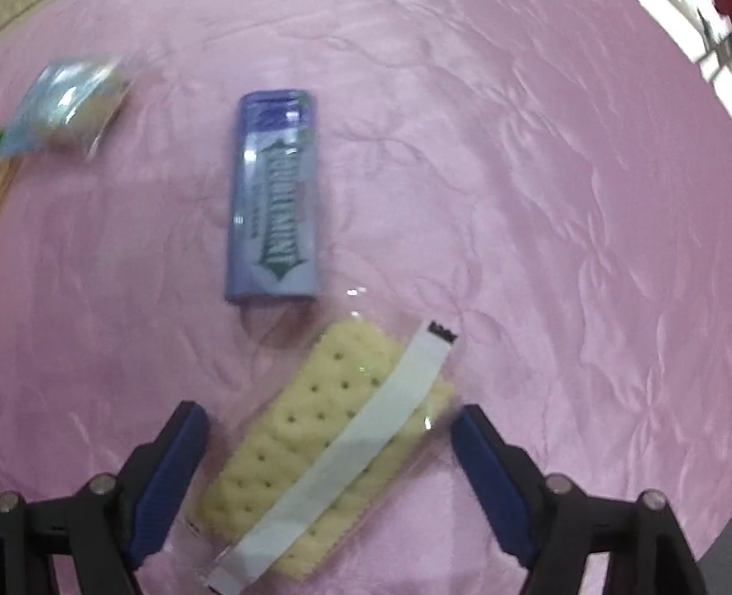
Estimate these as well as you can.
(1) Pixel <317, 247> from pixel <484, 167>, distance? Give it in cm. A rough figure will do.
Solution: around 8cm
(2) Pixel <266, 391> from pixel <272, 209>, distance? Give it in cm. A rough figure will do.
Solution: around 6cm
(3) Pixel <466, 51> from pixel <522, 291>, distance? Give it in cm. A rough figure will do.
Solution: around 13cm
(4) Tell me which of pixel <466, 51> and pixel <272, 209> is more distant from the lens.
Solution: pixel <466, 51>
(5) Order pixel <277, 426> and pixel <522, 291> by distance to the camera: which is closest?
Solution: pixel <277, 426>
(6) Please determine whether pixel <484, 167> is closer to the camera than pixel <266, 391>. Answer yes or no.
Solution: no
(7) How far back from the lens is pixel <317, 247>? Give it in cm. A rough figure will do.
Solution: around 11cm
